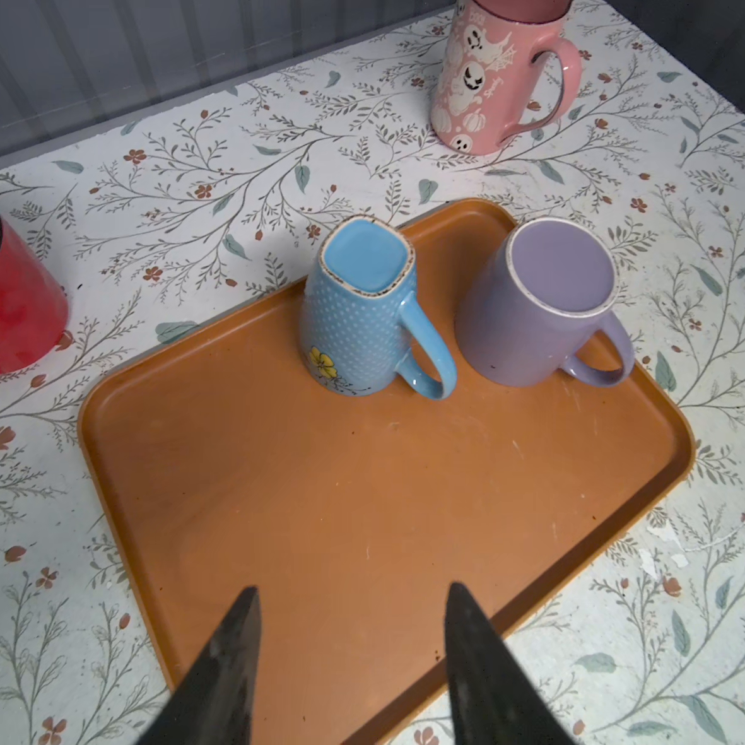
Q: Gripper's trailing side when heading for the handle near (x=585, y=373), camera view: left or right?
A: left
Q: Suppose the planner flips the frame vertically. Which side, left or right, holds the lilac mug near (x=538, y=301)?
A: right
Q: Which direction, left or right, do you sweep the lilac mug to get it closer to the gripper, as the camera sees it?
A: left
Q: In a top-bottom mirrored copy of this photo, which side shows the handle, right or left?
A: right
